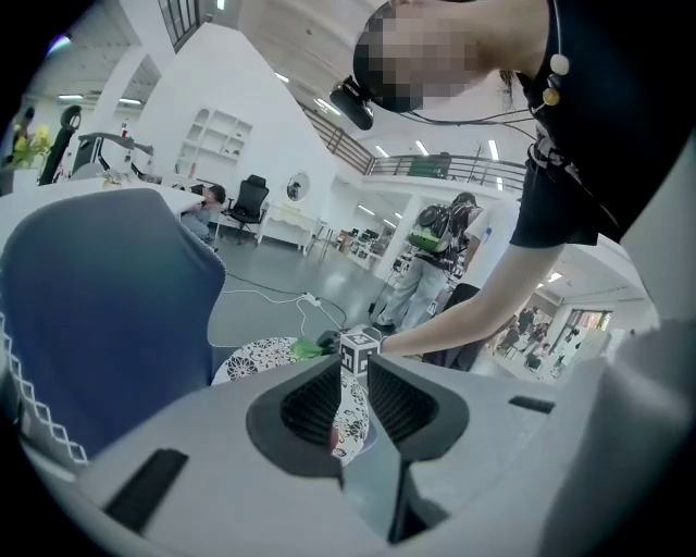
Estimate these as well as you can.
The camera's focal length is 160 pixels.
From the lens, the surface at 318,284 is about 1.9 m away.
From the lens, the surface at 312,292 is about 1.7 m away.
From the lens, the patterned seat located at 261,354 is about 0.4 m away.
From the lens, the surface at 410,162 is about 3.2 m away.
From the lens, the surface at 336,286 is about 2.1 m away.
